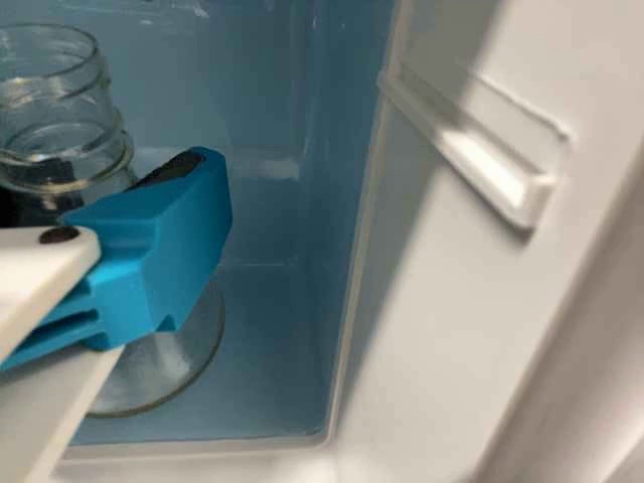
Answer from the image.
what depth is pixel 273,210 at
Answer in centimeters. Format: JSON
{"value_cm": 28.1}

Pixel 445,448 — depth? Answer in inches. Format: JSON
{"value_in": 3.5}

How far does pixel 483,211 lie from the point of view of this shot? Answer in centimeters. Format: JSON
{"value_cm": 7.1}

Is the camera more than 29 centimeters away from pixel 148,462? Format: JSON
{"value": false}

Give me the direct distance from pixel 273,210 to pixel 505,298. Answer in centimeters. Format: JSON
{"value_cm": 22.4}

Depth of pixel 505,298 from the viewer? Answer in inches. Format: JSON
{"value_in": 2.6}

